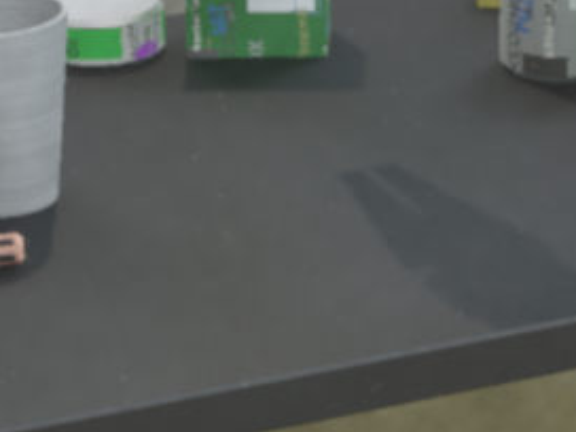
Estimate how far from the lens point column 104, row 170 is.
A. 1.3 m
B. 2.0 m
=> A
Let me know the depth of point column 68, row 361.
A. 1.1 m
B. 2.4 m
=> A
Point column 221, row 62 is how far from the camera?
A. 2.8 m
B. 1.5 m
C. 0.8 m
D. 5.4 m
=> B
